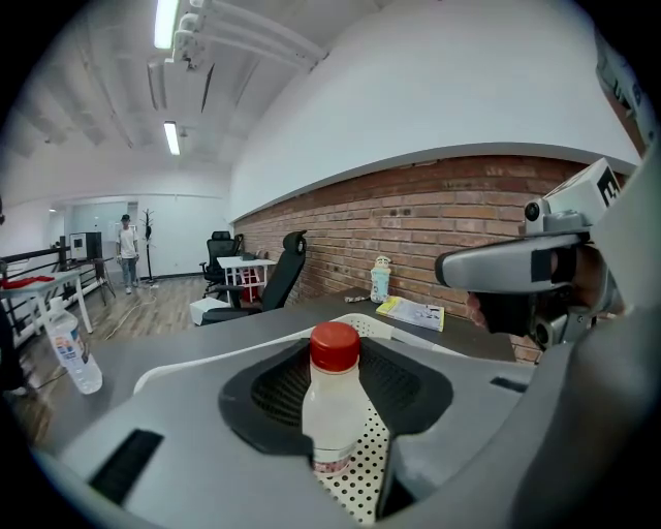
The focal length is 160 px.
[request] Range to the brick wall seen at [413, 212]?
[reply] 68.4cm
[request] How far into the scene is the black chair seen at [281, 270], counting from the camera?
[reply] 114.9cm
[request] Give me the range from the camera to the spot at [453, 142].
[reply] 40.5cm
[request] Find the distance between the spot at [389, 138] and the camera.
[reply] 59.1cm
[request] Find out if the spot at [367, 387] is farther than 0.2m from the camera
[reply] nope
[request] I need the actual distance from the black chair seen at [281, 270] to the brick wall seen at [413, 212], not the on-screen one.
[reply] 95.1cm
